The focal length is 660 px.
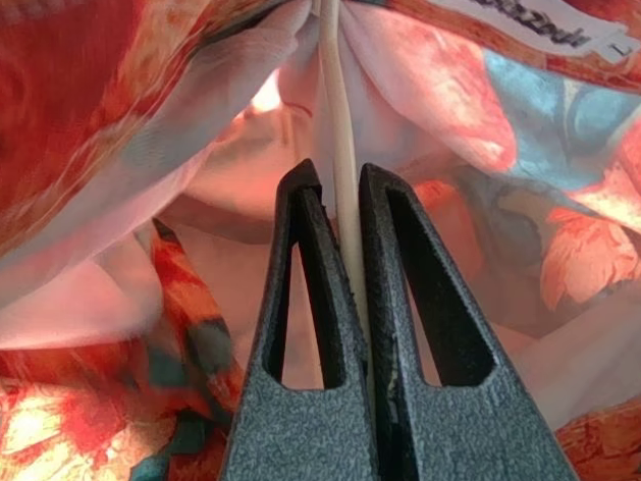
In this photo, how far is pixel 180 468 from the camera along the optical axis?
0.887ft

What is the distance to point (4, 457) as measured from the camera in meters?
0.304

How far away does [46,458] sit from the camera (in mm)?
298

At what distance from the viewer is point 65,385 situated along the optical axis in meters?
0.326

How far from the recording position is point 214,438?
0.909 feet

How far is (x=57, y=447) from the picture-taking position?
0.301m

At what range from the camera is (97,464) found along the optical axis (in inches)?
11.36

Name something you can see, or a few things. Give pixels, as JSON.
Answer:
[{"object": "thin hanger wire", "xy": [332, 24]}]
